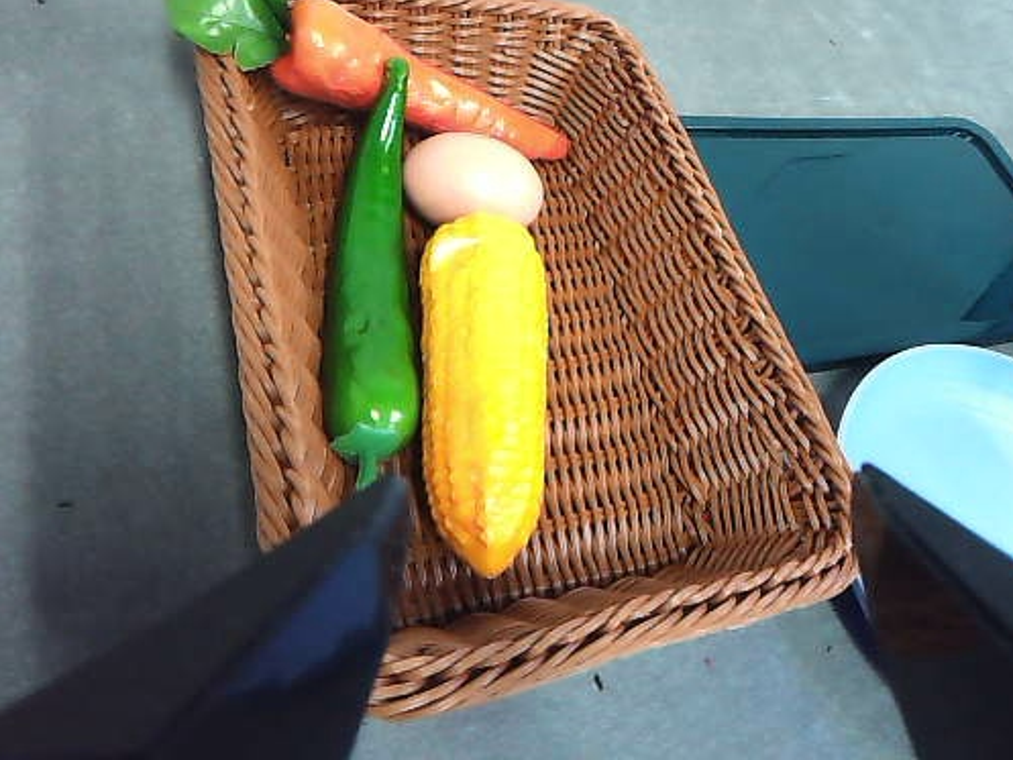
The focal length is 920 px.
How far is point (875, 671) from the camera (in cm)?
36.8
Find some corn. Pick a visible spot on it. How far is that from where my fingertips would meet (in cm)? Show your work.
Where the fingertips would meet: at (640, 494), depth ≈ 12.3 cm
Corn: at (480, 382), depth ≈ 31.8 cm
Forward = object depth − fingertip depth = 31.8 − 12.3 = 19.5 cm
Right of the fingertips ≈ -5.4 cm
Down from the fingertips ≈ 0.8 cm
Total distance = √(forward² + right² + down²) = √(19.5² + (-5.4)² + 0.8²) = 20.2 cm
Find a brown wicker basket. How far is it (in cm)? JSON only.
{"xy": [761, 526], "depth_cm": 34.7}
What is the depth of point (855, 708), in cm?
35.6
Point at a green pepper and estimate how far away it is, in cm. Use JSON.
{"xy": [369, 294], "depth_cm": 34.2}
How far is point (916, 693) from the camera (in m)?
0.102
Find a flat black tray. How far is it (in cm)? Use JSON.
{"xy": [883, 233], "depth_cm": 53.8}
